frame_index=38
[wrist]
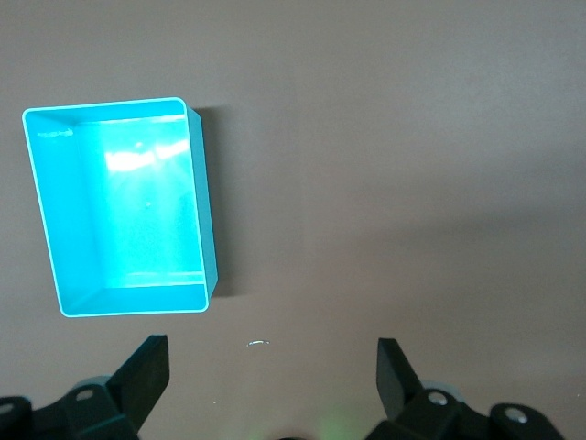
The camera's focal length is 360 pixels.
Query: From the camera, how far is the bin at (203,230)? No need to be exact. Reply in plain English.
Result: 575 millimeters from the camera.
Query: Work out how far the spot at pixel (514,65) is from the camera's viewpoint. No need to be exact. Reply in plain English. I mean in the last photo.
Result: I'd estimate 568 millimeters.
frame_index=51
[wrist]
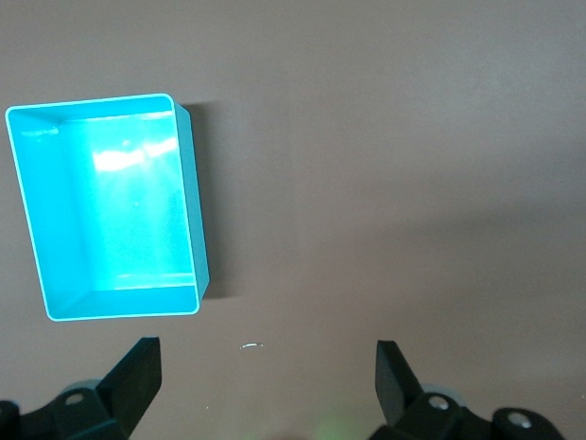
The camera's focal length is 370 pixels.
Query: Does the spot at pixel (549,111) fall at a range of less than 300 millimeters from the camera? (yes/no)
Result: No.
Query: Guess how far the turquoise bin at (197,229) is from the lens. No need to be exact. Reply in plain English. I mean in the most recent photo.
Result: About 597 millimeters.
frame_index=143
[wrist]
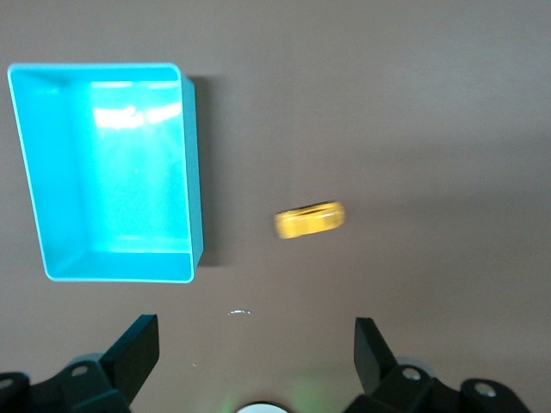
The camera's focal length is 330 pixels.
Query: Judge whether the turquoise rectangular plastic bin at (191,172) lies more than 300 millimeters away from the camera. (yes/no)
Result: Yes.
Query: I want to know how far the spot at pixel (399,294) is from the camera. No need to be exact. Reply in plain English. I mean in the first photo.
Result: Somewhere near 644 millimeters.
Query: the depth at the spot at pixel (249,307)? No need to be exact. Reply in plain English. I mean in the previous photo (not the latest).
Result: Somewhere near 655 millimeters.
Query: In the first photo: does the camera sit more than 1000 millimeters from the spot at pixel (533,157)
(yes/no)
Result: No.
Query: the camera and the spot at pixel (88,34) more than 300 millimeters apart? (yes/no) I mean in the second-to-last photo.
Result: Yes.
